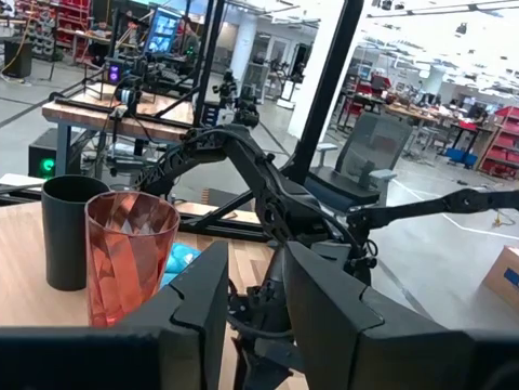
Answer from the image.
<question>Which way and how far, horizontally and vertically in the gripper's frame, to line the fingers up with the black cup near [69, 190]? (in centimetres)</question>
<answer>The gripper should go 21.2 centimetres to the left and 8.5 centimetres down.</answer>
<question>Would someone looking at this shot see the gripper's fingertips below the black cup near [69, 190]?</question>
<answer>Yes.</answer>
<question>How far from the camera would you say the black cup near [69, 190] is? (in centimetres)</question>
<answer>The black cup sits about 43.8 centimetres away.</answer>
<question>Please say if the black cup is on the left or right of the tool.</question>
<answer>Left!</answer>
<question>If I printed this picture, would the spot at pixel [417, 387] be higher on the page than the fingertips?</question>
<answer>No.</answer>
